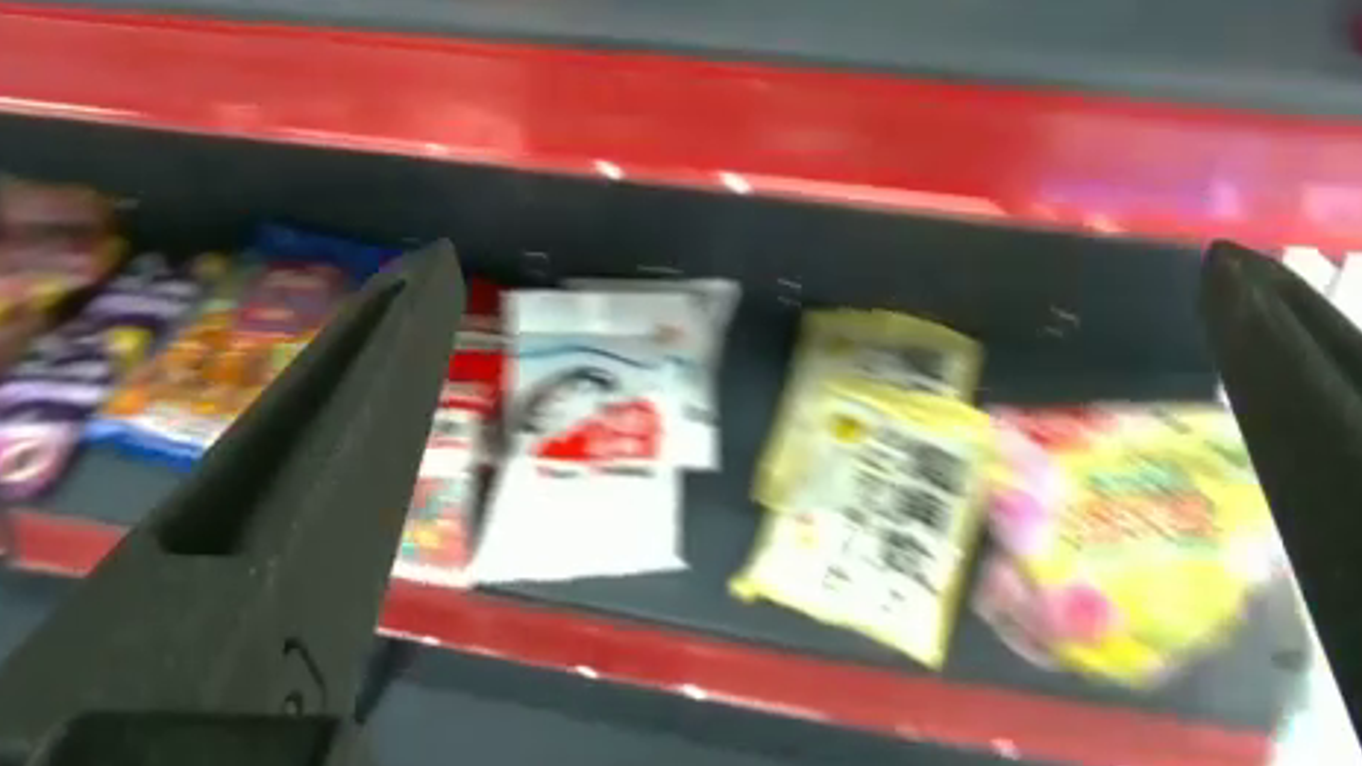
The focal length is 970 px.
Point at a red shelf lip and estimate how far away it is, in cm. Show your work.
Pixel: (882, 142)
Edges: (748, 193), (760, 64)
Size in the image = sqrt((760 - 748)^2 + (193 - 64)^2) = 130 px
Real size ≈ 4.0 cm
Depth = focal length * real size / size in the image = 970 * 4.0 / 130 = 29.8 cm
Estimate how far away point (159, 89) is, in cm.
34.7
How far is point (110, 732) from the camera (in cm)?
6.3
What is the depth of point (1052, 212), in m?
0.299
